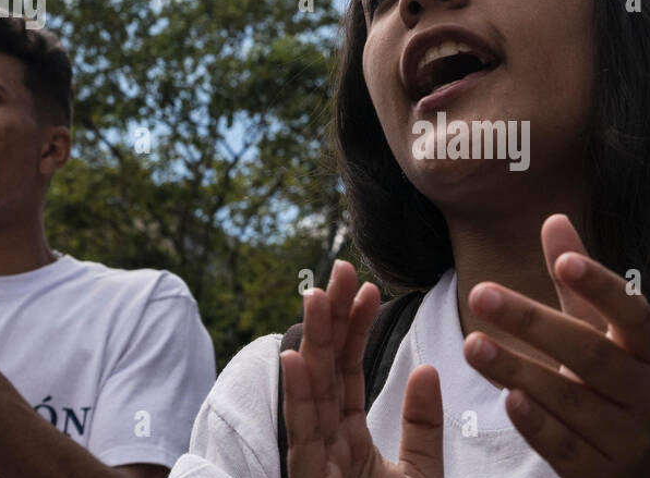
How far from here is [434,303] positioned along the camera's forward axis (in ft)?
8.29

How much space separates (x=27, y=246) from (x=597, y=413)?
333 cm

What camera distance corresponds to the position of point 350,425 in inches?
71.9

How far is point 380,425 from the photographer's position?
2.22 meters

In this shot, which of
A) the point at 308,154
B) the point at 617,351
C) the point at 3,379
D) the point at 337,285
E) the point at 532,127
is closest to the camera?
the point at 617,351

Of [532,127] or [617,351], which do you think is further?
[532,127]

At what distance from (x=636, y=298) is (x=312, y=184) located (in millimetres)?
2197

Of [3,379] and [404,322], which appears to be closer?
[404,322]

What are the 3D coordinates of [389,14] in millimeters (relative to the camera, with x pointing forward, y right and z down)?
(2517, 124, -432)

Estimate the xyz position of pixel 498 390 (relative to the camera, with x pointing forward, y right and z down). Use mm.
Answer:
(2251, 299, 261)

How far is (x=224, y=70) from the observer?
19.0 metres

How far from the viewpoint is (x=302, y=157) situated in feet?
57.7

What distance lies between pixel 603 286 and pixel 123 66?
18.4 metres

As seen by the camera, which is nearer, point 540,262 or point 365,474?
point 365,474

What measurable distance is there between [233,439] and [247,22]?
17.9 m

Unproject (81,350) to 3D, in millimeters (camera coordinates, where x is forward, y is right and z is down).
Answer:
(4130, -737, 337)

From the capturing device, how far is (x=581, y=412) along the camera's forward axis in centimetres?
149

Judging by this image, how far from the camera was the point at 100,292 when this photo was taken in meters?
4.30

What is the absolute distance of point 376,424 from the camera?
223 centimetres

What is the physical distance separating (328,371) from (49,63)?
3395 mm

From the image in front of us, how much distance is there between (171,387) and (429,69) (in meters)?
1.89

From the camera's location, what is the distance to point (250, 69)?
1889 cm

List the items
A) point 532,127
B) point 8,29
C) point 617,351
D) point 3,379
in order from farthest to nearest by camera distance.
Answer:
point 8,29, point 3,379, point 532,127, point 617,351
